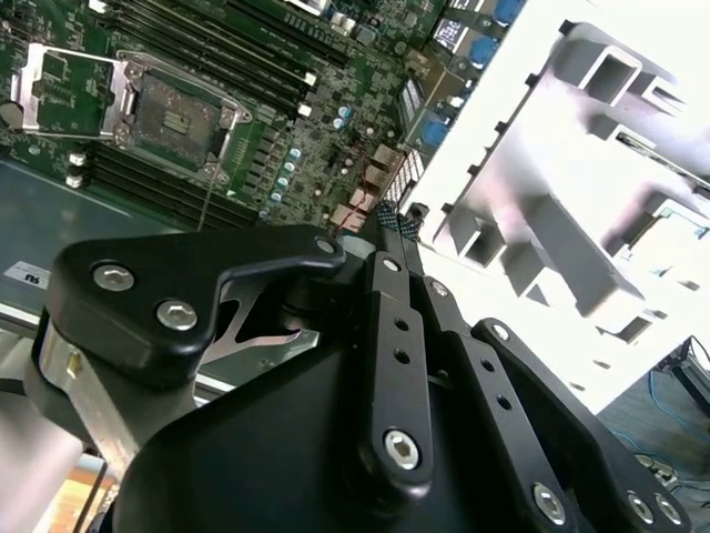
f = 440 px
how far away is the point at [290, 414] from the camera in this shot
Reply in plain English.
Somewhere near 7 centimetres.

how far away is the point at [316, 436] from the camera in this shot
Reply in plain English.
Somewhere near 7 centimetres.

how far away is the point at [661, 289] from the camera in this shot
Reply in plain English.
Somewhere near 43 centimetres.

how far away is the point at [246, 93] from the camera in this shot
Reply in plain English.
Somewhere near 32 centimetres.

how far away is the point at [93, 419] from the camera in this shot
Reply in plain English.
Somewhere near 7 centimetres.

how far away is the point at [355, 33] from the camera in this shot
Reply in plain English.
Somewhere near 25 centimetres.

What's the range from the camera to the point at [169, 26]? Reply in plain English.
Approximately 30 centimetres.

